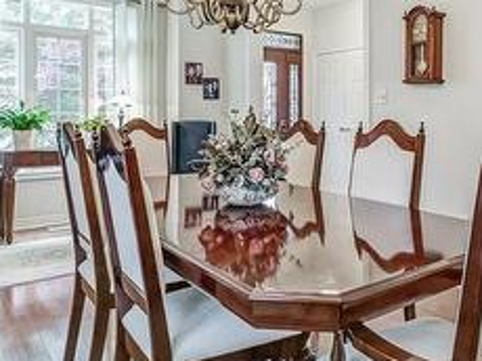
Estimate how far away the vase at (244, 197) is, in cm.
195.4
